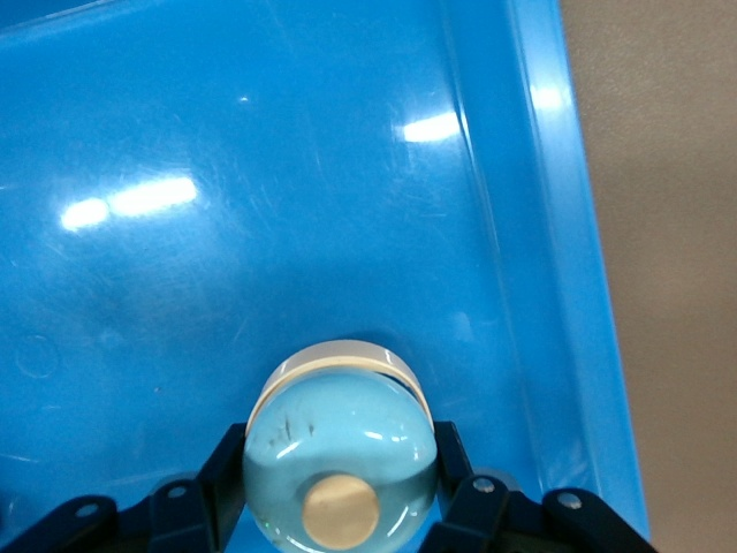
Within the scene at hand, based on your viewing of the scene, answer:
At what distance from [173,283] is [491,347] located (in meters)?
0.117

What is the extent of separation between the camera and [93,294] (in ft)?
0.529

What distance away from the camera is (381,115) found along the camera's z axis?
0.491 feet

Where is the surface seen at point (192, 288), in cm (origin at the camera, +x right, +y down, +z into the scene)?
(-6.4, 0.4, 16.0)

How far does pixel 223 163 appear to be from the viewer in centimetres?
15.3

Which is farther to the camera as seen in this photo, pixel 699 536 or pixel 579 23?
pixel 699 536

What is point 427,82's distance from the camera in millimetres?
148

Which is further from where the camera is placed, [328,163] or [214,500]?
[328,163]

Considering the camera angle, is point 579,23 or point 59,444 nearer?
point 579,23

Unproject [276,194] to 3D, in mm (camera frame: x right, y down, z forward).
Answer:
(-33, -29, 155)

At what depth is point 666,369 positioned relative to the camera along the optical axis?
165 millimetres

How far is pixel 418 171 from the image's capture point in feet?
0.500

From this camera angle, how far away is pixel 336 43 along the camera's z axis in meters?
0.146

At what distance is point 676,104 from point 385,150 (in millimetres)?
101

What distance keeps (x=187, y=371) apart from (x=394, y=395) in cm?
8.5

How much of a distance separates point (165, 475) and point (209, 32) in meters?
0.163

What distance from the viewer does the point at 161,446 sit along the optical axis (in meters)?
0.171

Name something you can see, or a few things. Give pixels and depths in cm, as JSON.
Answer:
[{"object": "blue bell", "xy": [342, 460], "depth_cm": 11.5}]
